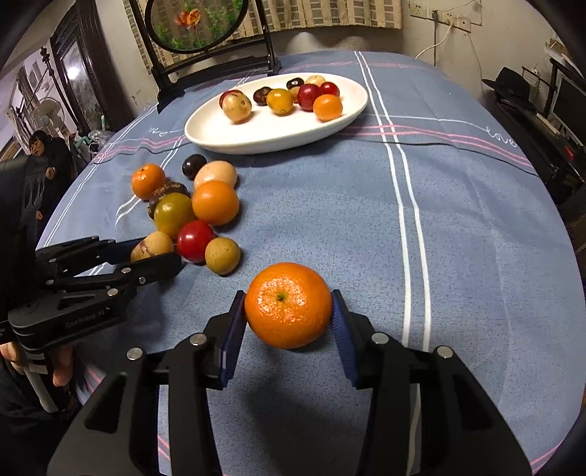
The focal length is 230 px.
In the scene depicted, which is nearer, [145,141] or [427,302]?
[427,302]

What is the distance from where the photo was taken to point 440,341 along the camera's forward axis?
0.10 meters

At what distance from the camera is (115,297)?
3.64 inches

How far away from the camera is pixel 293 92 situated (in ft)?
0.94

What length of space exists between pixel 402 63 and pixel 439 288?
1.843ft

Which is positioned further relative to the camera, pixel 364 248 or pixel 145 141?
pixel 145 141

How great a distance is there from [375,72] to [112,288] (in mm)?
525

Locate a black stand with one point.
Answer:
(197,26)

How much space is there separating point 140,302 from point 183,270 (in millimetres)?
52

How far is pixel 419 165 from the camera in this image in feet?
0.60

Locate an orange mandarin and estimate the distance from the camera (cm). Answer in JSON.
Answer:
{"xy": [288, 304], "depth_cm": 10.0}

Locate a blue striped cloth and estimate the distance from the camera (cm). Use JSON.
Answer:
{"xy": [457, 238], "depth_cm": 13.6}

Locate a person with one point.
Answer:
(44,154)

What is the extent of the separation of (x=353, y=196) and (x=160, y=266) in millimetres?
161

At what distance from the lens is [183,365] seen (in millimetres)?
61

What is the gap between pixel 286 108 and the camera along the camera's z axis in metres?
0.27

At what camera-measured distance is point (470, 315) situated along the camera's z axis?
0.343 ft

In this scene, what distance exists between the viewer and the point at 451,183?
0.17 m

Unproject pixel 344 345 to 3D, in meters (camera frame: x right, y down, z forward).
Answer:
(0.023, 0.044, 0.085)

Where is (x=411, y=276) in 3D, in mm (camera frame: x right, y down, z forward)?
(79, 24, 131)

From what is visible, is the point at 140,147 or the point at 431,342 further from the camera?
the point at 140,147
